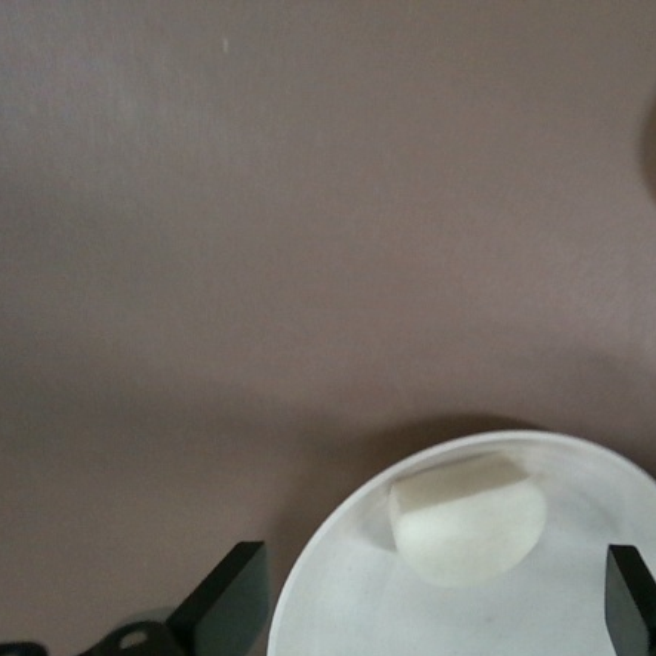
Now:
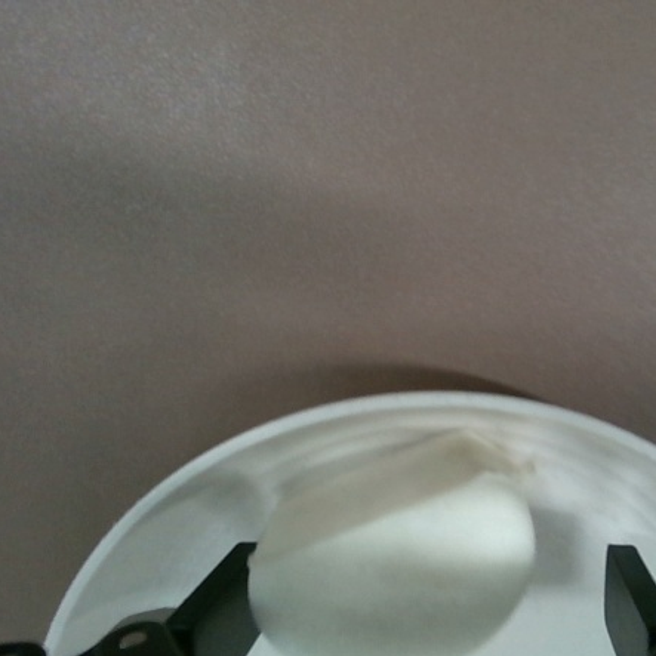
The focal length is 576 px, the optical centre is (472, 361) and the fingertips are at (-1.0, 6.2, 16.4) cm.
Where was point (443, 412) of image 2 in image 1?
[487, 444]
